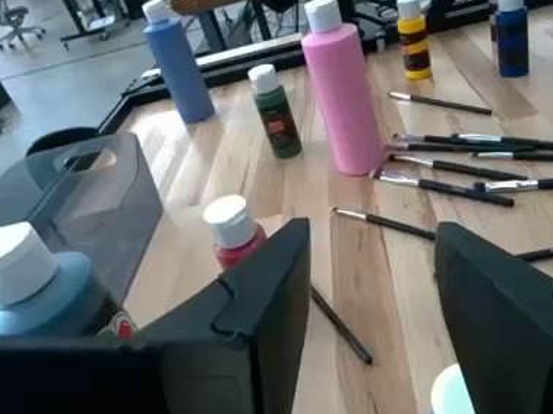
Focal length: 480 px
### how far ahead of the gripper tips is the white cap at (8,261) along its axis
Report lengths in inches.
Close to 2.4 in.

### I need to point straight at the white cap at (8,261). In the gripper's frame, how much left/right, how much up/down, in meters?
The alignment correction needed for the white cap at (8,261) in the tool frame is 0.135 m to the left and 0.041 m down.

